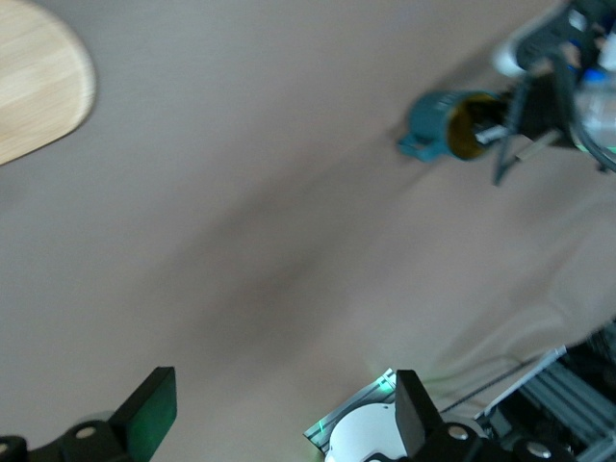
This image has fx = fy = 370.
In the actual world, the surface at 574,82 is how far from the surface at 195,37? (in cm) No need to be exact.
38 cm
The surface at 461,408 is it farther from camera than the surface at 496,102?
Yes
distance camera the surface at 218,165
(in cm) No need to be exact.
46 cm
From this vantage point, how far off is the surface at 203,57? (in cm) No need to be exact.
42 cm
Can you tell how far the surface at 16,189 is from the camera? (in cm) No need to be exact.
42 cm
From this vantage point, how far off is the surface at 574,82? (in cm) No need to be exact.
32 cm
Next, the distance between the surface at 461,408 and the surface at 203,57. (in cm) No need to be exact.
76 cm
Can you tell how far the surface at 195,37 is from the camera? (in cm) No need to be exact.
41 cm
